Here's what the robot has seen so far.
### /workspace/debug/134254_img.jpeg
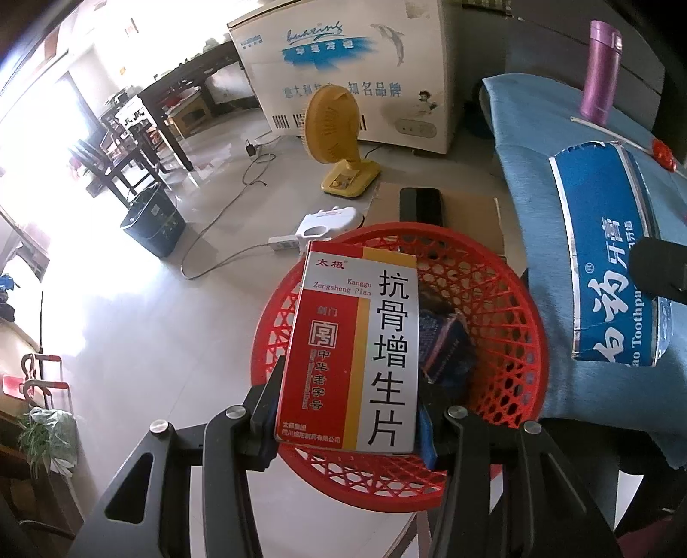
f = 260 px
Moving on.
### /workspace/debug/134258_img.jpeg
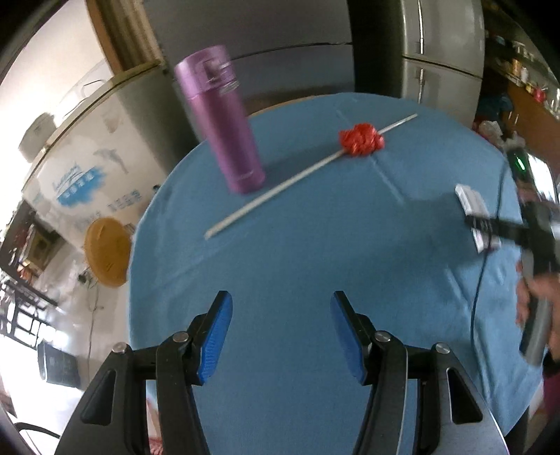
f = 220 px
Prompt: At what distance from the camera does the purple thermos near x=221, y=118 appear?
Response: 22.1 cm

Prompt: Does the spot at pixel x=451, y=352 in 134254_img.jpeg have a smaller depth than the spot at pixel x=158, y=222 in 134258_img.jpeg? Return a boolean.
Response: True

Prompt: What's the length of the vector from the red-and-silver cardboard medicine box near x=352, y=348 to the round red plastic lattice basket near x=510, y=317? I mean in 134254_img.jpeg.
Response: 17.7 cm

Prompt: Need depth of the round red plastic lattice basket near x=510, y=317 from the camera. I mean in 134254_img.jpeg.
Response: 19.4 cm

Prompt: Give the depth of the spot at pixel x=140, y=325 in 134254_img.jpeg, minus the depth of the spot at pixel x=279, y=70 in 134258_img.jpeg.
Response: 51.0 cm

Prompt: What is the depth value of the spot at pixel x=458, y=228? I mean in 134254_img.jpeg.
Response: 37.3 cm

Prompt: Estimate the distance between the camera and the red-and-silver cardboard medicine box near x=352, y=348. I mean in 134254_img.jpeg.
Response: 8.8 cm

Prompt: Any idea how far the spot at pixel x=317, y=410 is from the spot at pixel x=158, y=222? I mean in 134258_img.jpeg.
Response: 36.1 cm

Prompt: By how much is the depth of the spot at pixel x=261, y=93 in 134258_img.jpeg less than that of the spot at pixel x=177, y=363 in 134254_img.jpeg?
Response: 30.6 cm

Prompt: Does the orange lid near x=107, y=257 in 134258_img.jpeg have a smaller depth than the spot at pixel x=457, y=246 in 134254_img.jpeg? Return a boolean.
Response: False

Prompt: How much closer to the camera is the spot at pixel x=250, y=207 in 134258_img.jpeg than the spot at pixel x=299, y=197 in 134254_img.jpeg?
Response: 79.8 cm

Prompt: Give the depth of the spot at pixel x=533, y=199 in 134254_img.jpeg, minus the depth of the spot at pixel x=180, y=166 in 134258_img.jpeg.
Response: -25.0 cm

